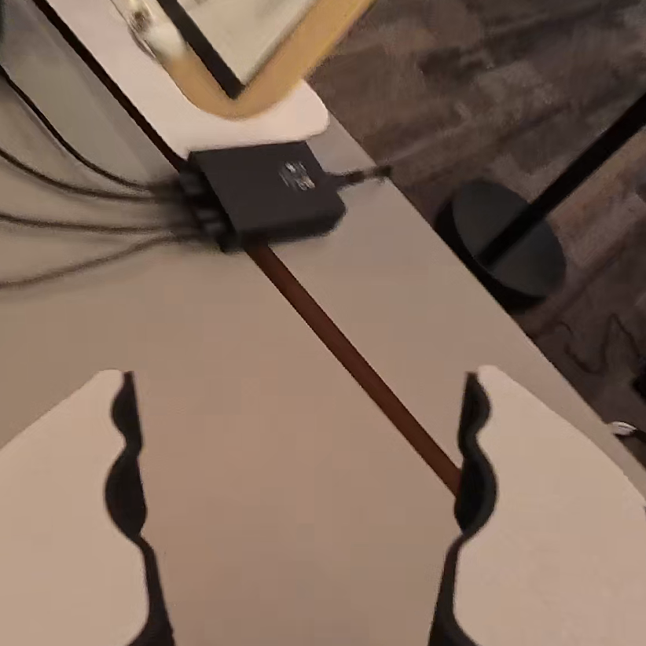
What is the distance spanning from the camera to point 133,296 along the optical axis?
393mm

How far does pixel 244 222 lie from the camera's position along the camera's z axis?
0.430 m

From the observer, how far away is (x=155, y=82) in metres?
0.498

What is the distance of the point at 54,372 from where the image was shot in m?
0.342

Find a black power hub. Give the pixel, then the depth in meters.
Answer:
(273,194), 0.457 meters

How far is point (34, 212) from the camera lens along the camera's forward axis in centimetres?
39.2

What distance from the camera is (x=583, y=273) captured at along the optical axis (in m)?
1.933

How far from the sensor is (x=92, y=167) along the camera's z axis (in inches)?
16.29

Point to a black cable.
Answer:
[40, 222]

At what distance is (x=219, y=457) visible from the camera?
14.08 inches
